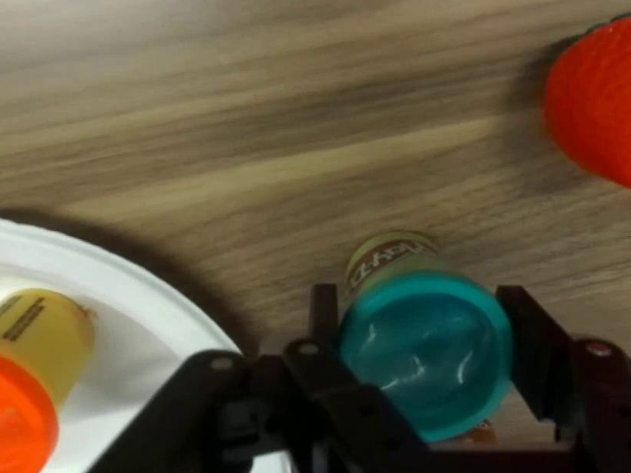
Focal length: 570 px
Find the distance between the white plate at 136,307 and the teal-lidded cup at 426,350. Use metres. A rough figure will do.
0.10
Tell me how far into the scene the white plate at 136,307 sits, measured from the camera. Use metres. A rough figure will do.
0.19
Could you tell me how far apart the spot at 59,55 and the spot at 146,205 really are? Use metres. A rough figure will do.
0.05
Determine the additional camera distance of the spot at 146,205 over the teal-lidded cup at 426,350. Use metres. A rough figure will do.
0.04
